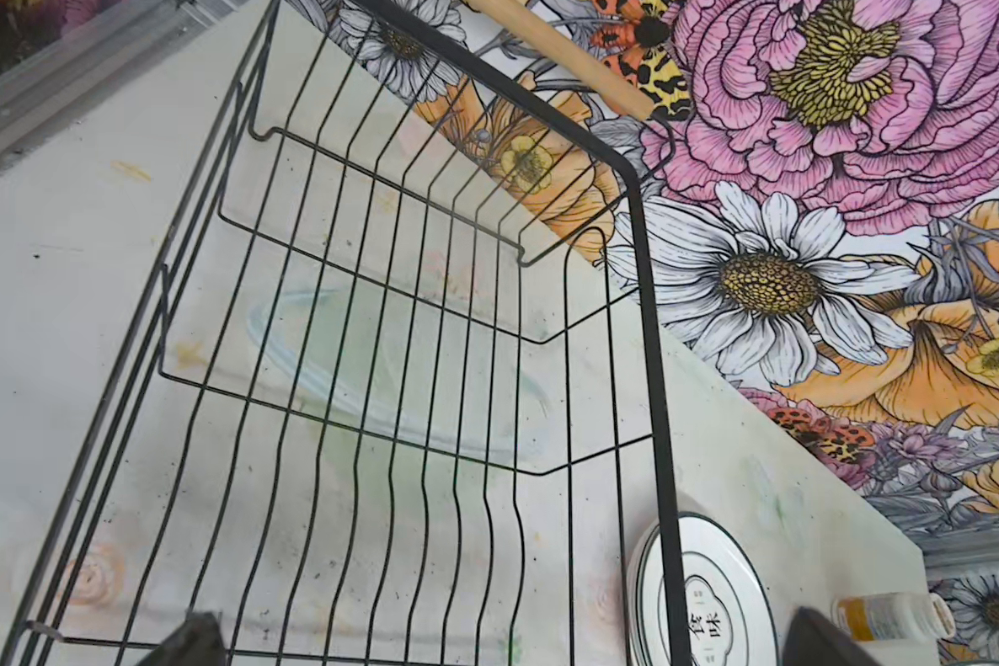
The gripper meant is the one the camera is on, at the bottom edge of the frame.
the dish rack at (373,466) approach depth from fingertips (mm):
270
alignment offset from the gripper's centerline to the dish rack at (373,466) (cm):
left: 9.5, down: 18.7
